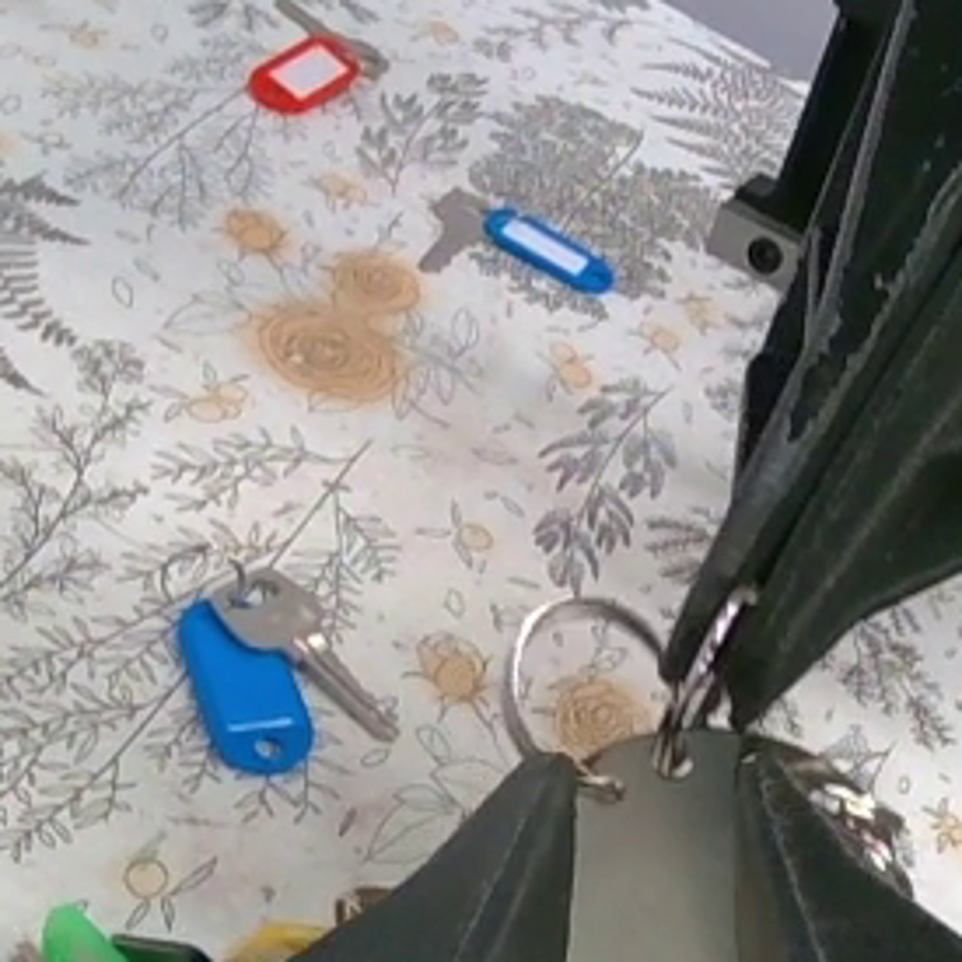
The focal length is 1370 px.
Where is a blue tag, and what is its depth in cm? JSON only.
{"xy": [257, 715], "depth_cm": 29.0}
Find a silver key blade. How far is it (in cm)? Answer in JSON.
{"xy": [271, 610], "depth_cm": 31.2}
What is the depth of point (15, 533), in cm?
30.2
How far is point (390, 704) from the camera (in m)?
0.311
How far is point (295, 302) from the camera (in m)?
0.395
